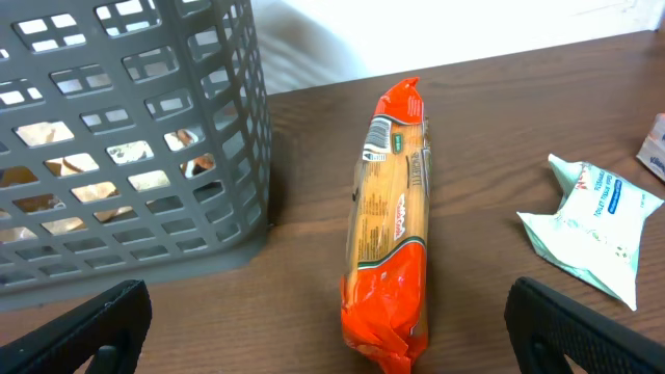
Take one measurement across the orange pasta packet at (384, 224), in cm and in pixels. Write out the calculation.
Physical size ≈ 5.9 cm
Edge pixels: (349, 224), (427, 226)
Size in the image = √((427 − 349)² + (226 − 224)²) = 78 px
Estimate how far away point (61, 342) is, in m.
0.062
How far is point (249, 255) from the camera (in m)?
0.302
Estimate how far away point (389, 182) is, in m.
0.287
